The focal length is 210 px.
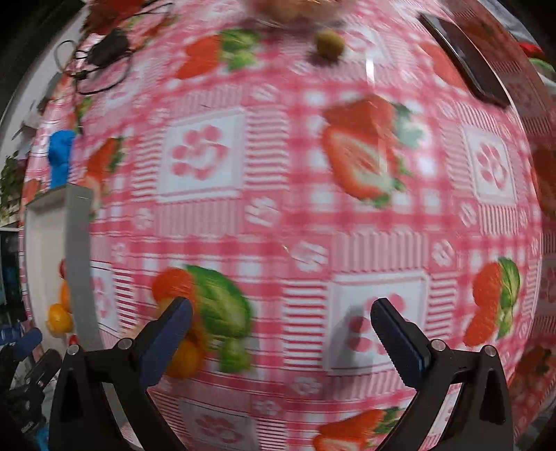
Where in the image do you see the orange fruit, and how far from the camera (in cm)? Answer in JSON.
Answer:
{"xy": [182, 357], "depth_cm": 11.7}

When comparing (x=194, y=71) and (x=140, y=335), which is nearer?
(x=140, y=335)

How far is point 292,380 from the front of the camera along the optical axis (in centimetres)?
12.9

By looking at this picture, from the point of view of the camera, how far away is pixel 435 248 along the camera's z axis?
120mm

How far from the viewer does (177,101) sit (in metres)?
0.15

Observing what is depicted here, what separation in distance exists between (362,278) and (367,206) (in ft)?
0.15

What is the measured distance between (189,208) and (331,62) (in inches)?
6.46

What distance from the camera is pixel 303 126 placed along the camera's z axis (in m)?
0.13

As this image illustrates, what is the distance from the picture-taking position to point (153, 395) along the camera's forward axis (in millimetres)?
143

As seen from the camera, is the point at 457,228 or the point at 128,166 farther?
the point at 128,166

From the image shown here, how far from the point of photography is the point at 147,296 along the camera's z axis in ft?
0.47

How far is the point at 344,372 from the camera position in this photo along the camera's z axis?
124 mm

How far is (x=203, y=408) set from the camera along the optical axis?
0.451 ft

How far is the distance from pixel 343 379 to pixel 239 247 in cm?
11.9

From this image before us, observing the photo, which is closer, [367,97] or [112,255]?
[367,97]

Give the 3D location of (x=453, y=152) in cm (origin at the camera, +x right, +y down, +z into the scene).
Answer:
(13.7, -6.7, 11.8)

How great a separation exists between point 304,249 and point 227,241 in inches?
1.96

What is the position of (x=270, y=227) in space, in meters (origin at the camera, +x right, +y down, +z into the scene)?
(-0.006, -0.006, 0.134)
